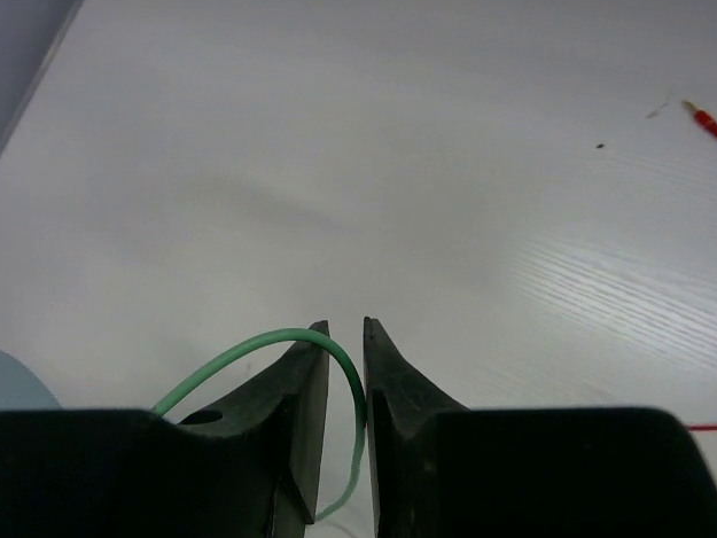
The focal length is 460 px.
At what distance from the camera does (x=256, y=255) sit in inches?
16.05

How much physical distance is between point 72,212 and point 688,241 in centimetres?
56.8

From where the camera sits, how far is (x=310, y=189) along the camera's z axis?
1.326 feet

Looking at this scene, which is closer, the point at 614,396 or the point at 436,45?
the point at 614,396

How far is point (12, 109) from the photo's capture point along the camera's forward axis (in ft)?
1.924

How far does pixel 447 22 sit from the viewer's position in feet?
1.300

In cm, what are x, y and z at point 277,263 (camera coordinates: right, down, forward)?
(-7.1, -0.5, 39.9)

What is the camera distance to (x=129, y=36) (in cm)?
52.1

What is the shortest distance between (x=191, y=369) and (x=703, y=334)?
1.297 ft

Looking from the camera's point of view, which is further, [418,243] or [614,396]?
[418,243]

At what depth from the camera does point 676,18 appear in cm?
33.7

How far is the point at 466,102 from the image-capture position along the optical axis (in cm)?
37.5

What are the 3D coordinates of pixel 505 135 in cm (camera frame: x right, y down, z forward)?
(11.7, -10.6, 35.9)

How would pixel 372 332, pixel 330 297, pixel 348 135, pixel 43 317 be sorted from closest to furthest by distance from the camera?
pixel 372 332 → pixel 330 297 → pixel 348 135 → pixel 43 317

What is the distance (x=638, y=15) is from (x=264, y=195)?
13.27 inches

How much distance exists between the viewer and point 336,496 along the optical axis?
0.344 meters

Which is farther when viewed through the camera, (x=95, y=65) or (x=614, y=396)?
(x=95, y=65)

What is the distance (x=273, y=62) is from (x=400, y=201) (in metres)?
0.203

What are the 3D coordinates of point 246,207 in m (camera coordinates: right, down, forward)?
(-0.104, -0.057, 0.422)

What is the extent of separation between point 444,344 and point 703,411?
168 mm

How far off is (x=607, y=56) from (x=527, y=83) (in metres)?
0.061

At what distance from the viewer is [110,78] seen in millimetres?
515

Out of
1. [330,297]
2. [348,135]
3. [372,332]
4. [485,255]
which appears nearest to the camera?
[372,332]
